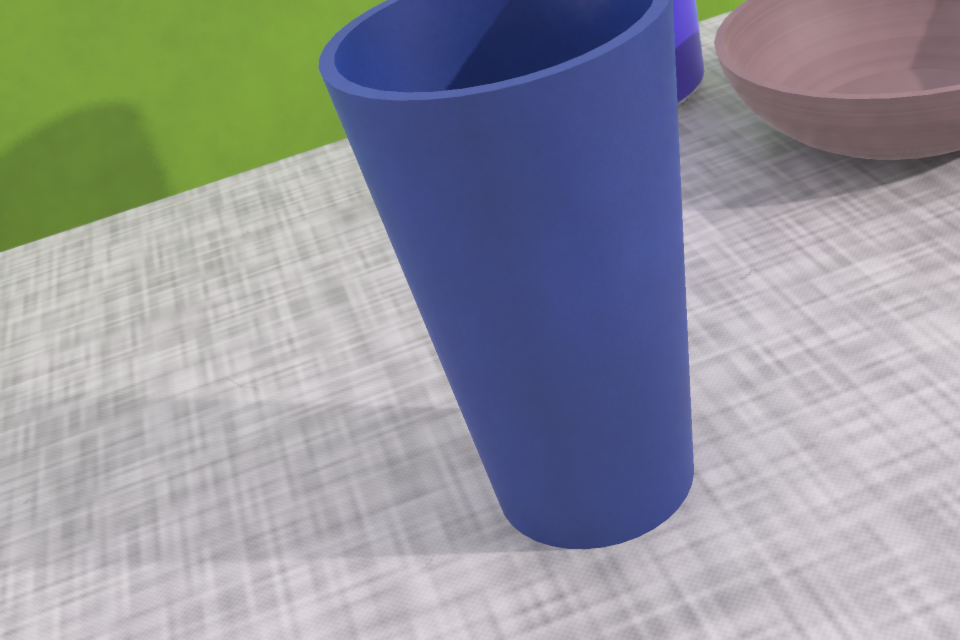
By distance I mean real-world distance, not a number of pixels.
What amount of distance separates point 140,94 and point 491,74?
17.36 inches

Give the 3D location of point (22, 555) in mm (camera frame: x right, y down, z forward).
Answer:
(-116, 60, 305)

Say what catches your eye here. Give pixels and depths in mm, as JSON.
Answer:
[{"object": "cup", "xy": [538, 240], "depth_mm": 211}]

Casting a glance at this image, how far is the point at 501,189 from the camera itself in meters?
0.205

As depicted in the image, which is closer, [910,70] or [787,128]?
[787,128]

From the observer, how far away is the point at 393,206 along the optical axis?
8.63 inches

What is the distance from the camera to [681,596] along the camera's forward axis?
24.6 cm

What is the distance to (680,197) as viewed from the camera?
0.233m

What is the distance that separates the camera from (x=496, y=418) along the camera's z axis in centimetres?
24.4

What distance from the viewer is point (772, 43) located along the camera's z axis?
0.411m

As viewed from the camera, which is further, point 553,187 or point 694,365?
point 694,365

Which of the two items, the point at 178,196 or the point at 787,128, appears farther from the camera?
the point at 178,196

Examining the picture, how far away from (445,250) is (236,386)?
0.148 m

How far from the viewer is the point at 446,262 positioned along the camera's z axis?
0.220 metres

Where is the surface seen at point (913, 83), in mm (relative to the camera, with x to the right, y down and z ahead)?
(144, -79, 401)

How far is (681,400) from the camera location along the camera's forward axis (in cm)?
25.3

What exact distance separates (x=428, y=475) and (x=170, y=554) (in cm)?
6.5
